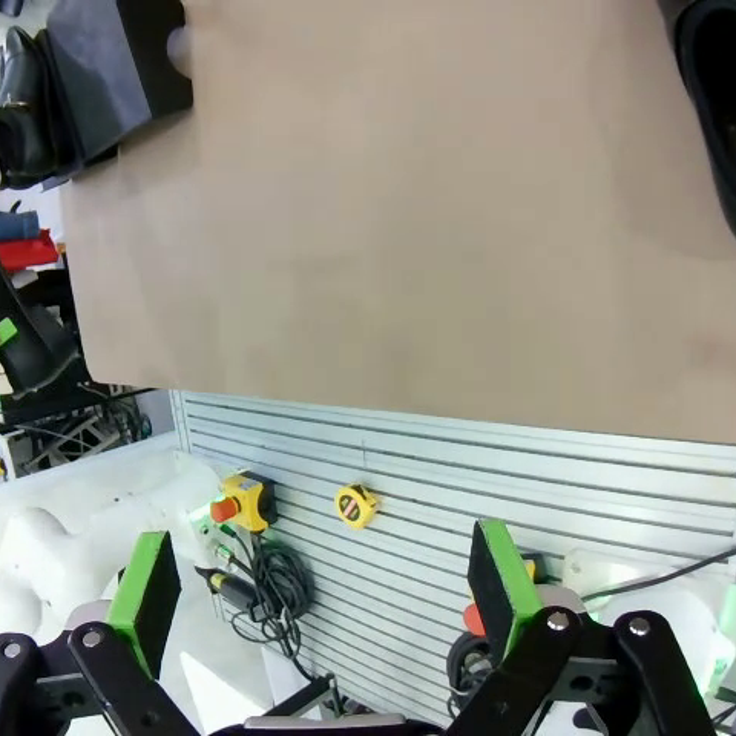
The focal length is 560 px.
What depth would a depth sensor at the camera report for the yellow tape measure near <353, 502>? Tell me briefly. Somewhere near 76.0 centimetres.
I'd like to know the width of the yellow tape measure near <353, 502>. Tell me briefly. Around 5.8 centimetres, I'd say.
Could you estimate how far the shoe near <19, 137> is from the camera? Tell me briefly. Estimated at 68.2 centimetres.
